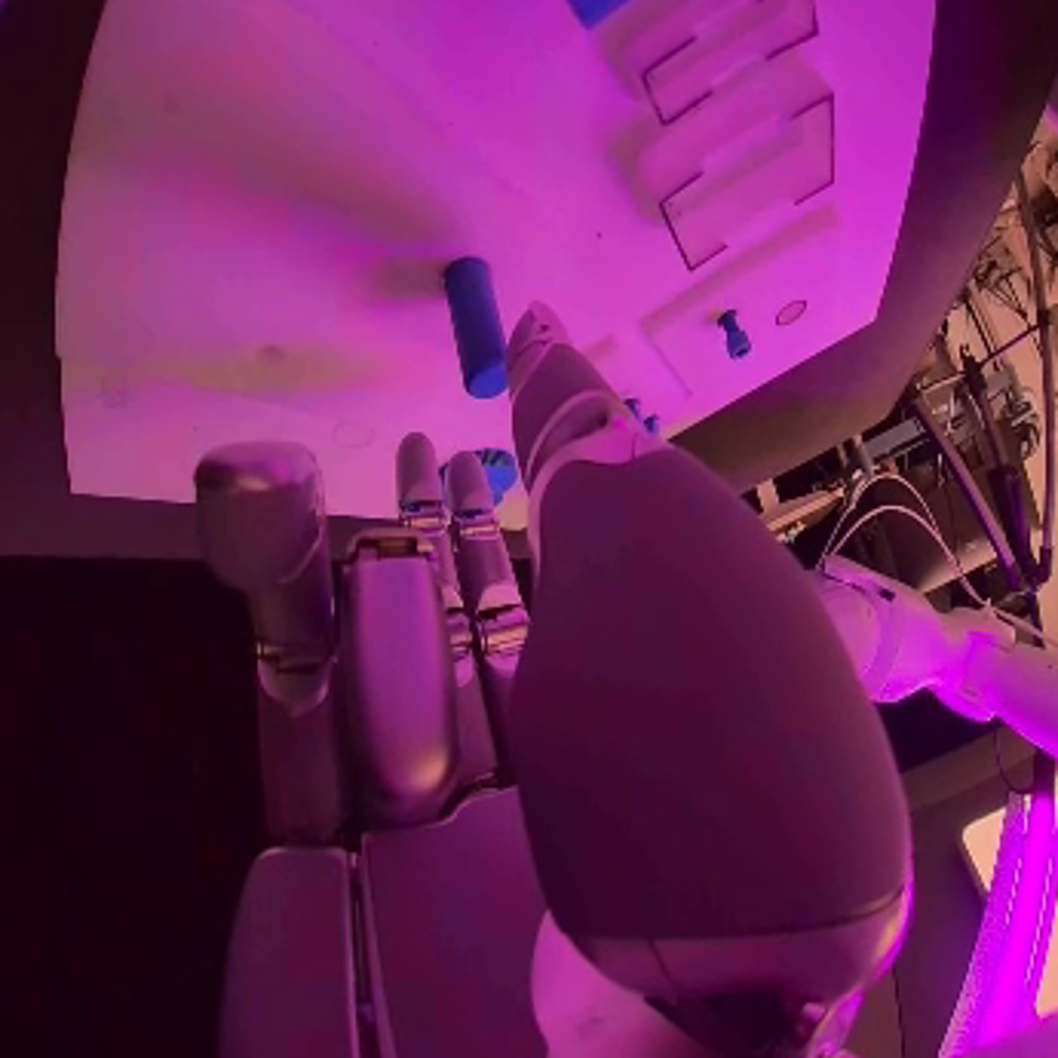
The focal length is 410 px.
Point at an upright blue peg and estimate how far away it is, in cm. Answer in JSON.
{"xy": [476, 329], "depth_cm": 11.8}
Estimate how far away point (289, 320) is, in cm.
12.0
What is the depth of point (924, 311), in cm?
28.1
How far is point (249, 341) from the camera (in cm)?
11.8
